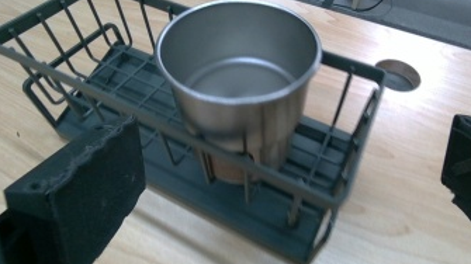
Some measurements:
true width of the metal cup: 7.6 centimeters
